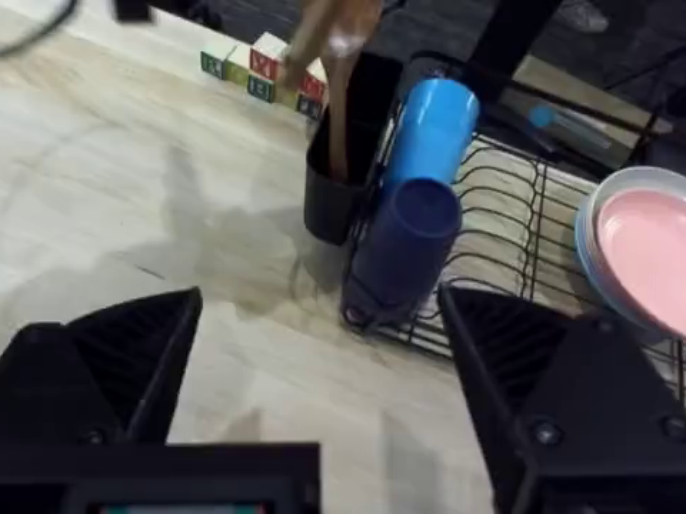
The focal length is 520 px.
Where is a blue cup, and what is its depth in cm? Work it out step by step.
Position in the image: (438, 122)
Edge pixels: (398, 131), (465, 150)
Apparent size = sqrt((465 - 398)**2 + (150 - 131)**2) = 70 px
Physical size ~ 6.9 cm
Distance = focal length * physical size / apparent size = 520 * 6.9 / 70 = 51.3 cm
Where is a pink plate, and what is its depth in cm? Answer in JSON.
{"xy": [682, 263], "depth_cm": 52.2}
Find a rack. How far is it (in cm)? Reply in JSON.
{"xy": [513, 259], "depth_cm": 55.2}
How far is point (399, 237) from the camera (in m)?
0.36
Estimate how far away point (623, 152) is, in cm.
172.3
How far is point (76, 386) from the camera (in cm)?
12.5
